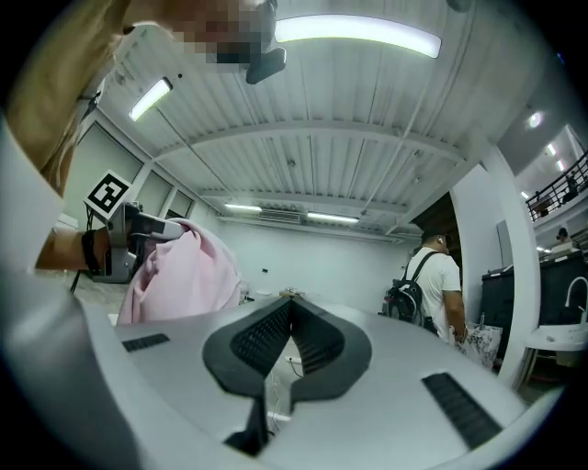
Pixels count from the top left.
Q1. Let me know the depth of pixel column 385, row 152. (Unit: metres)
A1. I'd estimate 1.59 m.

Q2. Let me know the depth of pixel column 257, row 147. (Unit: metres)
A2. I'd estimate 2.01 m.

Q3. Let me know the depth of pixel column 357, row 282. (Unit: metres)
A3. I'd estimate 3.64 m.

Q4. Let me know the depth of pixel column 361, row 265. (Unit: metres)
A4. I'd estimate 3.77 m.

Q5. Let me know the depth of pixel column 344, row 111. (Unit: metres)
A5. I'd estimate 1.24 m.

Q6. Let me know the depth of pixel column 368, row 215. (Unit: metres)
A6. I'd estimate 3.26 m.

